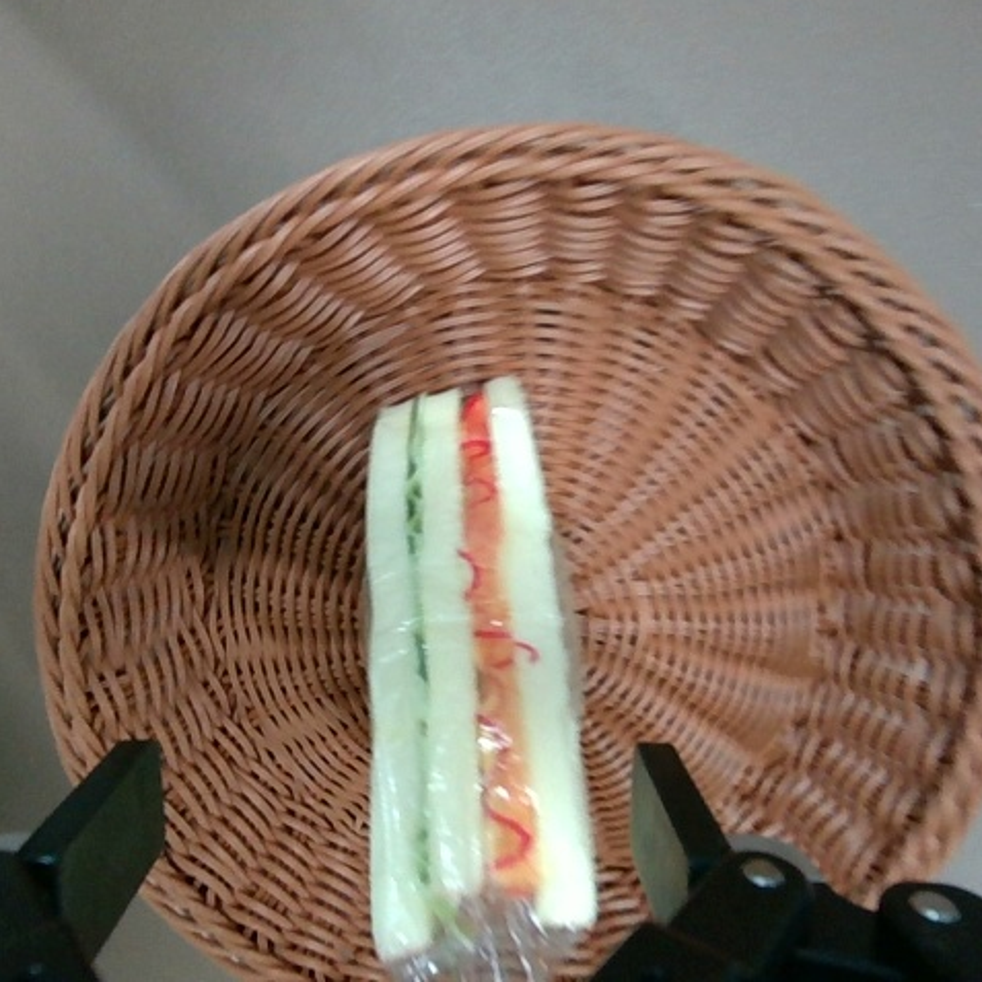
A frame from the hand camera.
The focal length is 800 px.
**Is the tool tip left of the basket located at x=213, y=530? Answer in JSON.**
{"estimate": false}

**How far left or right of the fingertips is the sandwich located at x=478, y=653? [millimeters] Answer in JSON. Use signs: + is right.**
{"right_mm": 16}

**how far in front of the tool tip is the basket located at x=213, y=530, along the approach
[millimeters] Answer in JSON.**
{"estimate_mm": 114}

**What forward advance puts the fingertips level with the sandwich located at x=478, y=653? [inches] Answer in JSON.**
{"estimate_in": 1.3}

